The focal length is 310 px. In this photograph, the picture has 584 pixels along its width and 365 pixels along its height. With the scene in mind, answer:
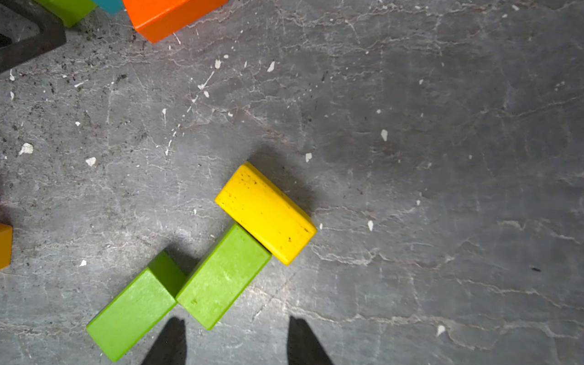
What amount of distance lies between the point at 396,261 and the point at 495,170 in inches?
3.23

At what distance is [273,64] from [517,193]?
174 mm

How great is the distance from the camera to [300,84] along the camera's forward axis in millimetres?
204

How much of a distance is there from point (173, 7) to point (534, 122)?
0.760 feet

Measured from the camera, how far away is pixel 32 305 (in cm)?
21.3

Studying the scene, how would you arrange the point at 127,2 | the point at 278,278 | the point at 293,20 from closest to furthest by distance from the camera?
1. the point at 127,2
2. the point at 293,20
3. the point at 278,278

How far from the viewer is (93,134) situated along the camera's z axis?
7.87 inches

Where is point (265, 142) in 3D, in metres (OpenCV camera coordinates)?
(-0.020, -0.026, 0.208)

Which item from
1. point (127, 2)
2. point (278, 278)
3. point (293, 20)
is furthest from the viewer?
point (278, 278)

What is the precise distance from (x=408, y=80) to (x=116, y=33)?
0.200 meters

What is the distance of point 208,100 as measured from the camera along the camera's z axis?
202 millimetres

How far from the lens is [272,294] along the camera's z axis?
0.731ft

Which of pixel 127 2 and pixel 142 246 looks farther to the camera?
pixel 142 246

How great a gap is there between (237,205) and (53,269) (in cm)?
15.6

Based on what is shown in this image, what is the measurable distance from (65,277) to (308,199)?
189 mm

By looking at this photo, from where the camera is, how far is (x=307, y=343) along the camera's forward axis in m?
0.085

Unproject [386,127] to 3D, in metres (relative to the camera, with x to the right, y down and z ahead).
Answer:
(0.060, -0.035, 0.212)

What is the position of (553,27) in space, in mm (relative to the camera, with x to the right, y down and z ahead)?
(157, -89, 209)

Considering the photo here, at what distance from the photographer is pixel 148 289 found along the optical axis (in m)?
0.186

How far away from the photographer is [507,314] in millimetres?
232

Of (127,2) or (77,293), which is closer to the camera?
(127,2)

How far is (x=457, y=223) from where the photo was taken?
22.3 cm

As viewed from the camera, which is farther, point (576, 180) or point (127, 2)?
point (576, 180)
